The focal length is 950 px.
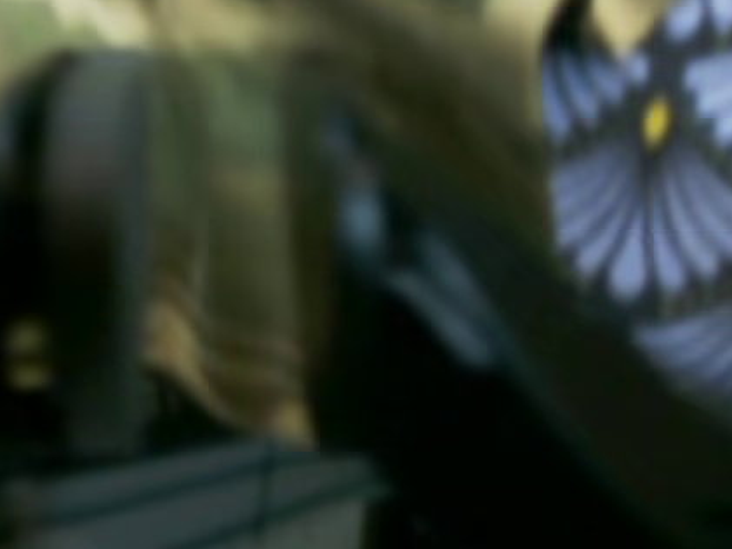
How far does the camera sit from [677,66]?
0.494 ft

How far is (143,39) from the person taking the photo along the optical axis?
0.18 m

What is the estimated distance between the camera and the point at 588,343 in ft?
0.26

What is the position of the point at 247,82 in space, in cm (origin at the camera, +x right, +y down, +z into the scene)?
(-2.1, -3.4, 16.3)

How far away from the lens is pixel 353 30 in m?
0.15

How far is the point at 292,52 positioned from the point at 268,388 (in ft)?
0.20

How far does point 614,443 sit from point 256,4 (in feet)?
0.39

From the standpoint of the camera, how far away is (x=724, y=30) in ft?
0.49

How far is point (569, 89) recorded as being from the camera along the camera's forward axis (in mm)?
155

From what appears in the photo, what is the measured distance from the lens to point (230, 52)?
0.543 ft

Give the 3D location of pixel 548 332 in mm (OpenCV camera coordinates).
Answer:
(14, 4, 81)

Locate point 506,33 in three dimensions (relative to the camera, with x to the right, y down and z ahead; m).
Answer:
(0.020, -0.035, 0.141)

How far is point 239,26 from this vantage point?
16.6cm

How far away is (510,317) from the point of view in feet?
0.27
